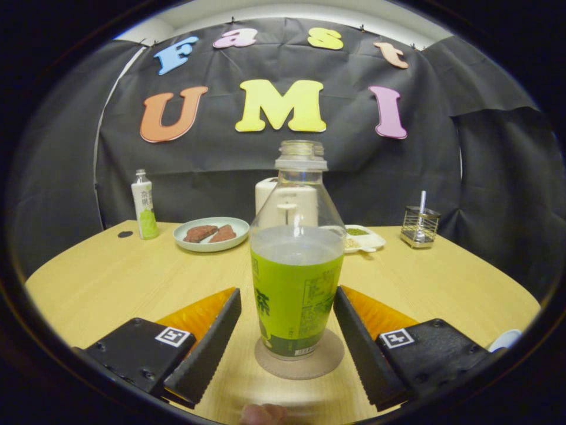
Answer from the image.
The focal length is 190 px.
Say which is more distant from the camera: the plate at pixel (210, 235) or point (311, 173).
The plate at pixel (210, 235).
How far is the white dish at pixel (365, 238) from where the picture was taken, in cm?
It's 42 cm away.
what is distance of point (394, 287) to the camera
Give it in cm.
Roughly 24 cm from the viewpoint.
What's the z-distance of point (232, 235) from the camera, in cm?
Point (232, 235) sits about 45 cm away.
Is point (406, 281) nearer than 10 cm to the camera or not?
No.
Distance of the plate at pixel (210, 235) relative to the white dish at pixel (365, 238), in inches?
~15 in
